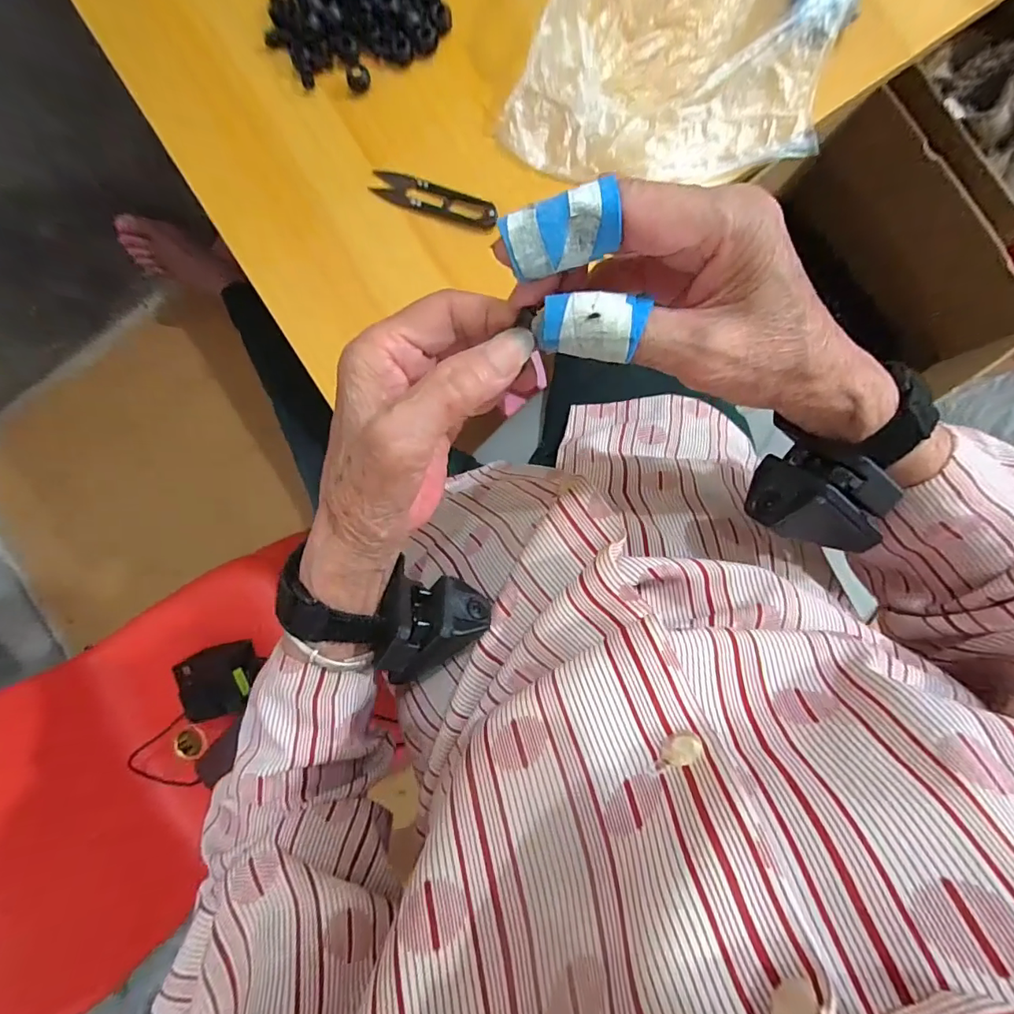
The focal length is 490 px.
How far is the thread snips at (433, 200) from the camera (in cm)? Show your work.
Opposite edges: (373, 174), (498, 216)
Physical span ≈ 10.1 cm
Apparent span = √((498 − 373)² + (216 − 174)²) = 132 px
Depth = focal length × physical span ÷ apparent span = 490 × 10.1 ÷ 132 = 37.5 cm
